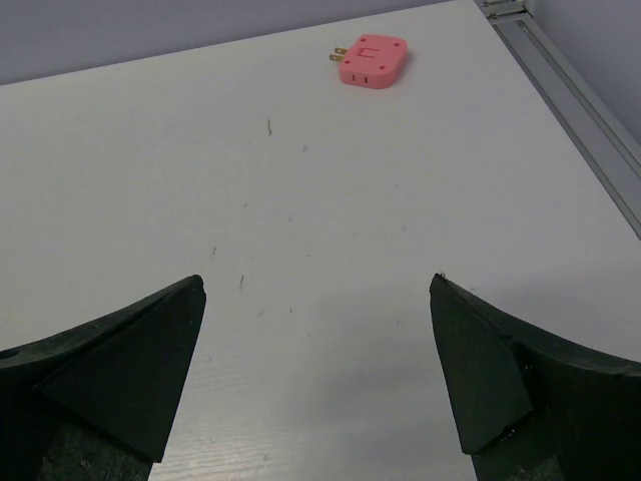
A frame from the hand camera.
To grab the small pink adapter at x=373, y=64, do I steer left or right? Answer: right
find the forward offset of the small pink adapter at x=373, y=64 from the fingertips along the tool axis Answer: 11.3 inches
